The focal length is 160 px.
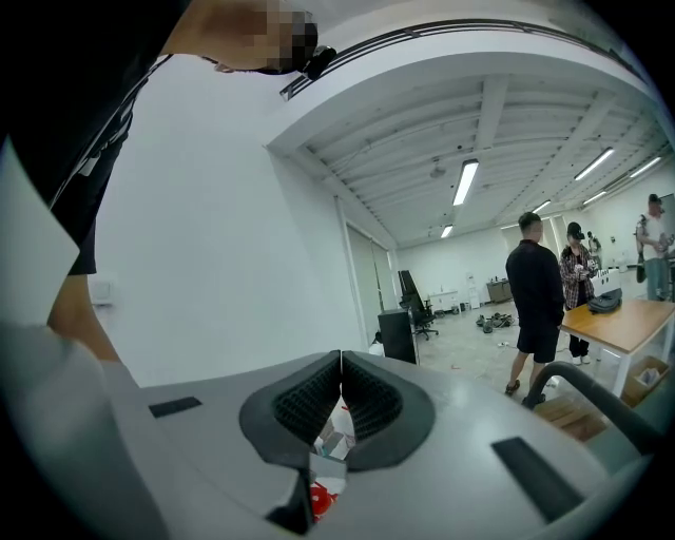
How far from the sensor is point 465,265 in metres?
4.50

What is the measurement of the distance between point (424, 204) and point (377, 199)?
111.3 cm

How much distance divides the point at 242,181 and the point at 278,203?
31.2 centimetres

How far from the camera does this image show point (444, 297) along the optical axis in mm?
4839

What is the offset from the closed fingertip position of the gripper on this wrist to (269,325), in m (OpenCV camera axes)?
(-0.403, 0.241, 0.729)

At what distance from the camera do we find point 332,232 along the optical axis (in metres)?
1.76

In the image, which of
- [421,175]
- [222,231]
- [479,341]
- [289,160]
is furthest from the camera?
[479,341]

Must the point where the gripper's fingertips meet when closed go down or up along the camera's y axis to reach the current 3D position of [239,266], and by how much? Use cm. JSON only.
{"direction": "up", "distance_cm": 9.2}

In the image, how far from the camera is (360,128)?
4.028 feet

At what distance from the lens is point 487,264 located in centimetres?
421.1

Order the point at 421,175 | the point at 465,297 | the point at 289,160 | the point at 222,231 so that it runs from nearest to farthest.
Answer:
1. the point at 222,231
2. the point at 289,160
3. the point at 421,175
4. the point at 465,297

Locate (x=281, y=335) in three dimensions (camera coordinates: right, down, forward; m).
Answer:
(-0.364, 0.374, 0.886)

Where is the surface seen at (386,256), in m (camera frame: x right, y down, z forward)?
(1.434, -0.540, 4.952)

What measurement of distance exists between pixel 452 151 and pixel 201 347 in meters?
2.94

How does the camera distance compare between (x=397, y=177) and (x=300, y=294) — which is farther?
(x=397, y=177)

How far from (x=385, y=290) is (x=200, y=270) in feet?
13.02

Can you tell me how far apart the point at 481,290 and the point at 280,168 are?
20.665ft

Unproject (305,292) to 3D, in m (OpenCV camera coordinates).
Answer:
(-0.271, 0.142, 1.166)

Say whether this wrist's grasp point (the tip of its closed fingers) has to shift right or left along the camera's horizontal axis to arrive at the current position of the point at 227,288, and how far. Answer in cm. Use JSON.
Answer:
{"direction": "left", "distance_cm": 54.4}

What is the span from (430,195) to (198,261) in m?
3.41

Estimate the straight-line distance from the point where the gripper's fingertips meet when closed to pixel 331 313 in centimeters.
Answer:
134.6

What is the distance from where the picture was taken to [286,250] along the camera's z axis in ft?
3.54

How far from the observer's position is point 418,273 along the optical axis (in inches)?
200.99

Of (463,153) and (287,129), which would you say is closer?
(287,129)

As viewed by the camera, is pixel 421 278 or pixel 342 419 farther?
pixel 421 278

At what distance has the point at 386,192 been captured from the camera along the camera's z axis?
243.8cm

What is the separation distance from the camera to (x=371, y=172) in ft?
6.30
